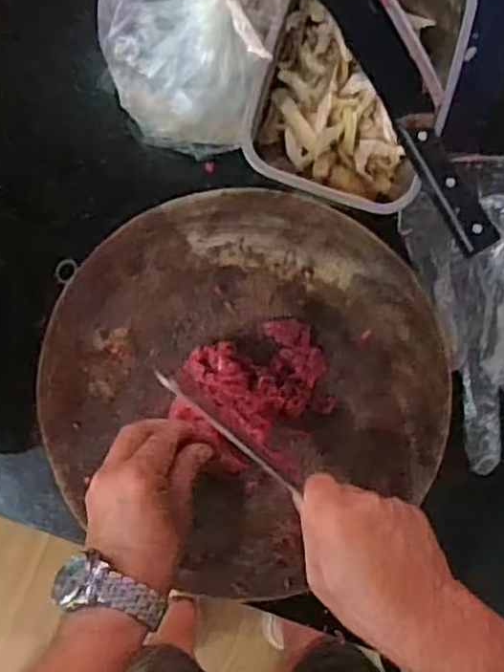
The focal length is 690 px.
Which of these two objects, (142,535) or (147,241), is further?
(147,241)

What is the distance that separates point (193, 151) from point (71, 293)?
16.5 cm

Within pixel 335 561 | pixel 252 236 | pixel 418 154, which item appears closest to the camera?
pixel 335 561

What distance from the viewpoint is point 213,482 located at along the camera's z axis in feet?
1.815

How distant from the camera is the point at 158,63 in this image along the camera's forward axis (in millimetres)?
542

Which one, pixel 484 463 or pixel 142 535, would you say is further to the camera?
pixel 484 463

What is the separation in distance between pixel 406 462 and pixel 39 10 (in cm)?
49.6

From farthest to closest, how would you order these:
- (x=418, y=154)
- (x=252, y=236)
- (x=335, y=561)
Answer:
1. (x=252, y=236)
2. (x=418, y=154)
3. (x=335, y=561)

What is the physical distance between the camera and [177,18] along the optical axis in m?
0.528

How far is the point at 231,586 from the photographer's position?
55.4 centimetres

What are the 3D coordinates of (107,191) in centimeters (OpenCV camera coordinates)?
(-13.0, -12.9, 63.1)

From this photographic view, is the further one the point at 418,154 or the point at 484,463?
the point at 484,463

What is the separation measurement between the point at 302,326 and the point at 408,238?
133mm

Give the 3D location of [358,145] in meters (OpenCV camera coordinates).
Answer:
(0.090, -0.160, 0.594)

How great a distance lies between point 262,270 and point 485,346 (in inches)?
8.34

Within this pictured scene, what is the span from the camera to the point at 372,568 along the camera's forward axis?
0.403 meters

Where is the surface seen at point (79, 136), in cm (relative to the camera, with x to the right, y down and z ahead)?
(-15.1, -17.4, 62.1)

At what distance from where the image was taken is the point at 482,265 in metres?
0.613

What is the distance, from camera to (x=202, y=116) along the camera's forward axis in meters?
0.543

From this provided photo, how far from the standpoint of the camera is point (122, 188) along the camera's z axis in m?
0.634

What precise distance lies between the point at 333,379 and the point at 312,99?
0.233m

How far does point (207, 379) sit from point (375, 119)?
26.0 cm

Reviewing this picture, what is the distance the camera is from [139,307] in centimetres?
56.6
